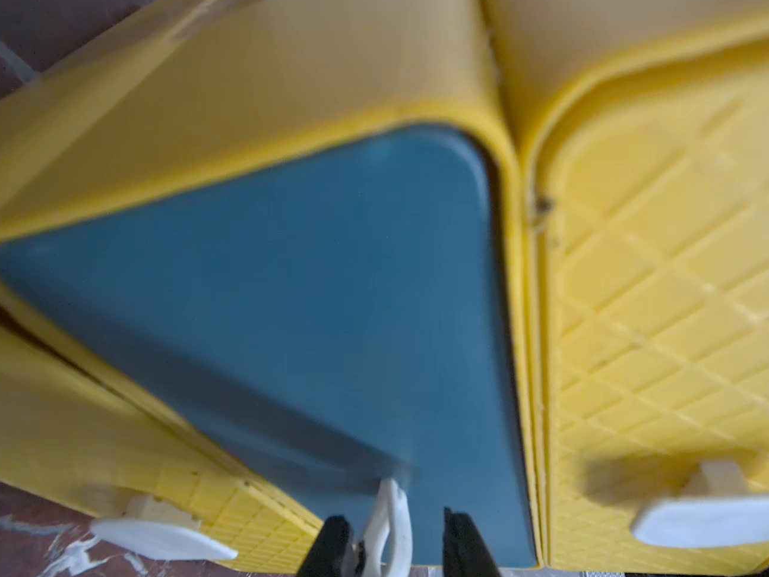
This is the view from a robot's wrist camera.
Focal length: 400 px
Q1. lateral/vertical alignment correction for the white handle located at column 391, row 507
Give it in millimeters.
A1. left 2mm, then up 8mm

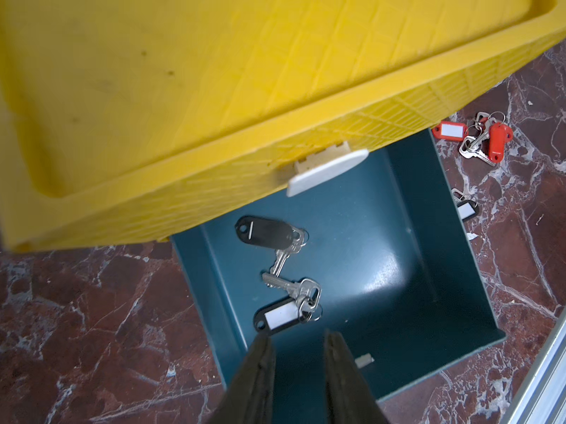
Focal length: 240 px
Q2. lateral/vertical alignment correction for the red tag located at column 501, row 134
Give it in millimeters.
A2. right 269mm, then up 31mm

